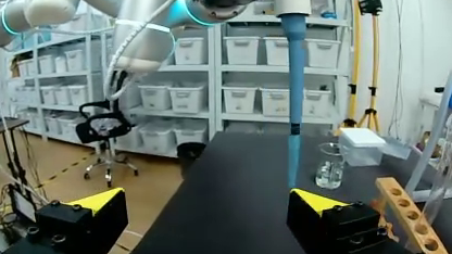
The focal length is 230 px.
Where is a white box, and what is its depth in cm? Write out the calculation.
Pixel: (241, 48)
Edge pixels: (227, 51), (256, 51)
Size in pixels = 256 - 227 = 29 px
Actual size ~ 24.2 cm
Depth = focal length * actual size / size in pixels = 230 * 24.2 / 29 = 191.9 cm
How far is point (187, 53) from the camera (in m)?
1.96
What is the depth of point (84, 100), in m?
2.35
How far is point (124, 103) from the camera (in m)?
2.19
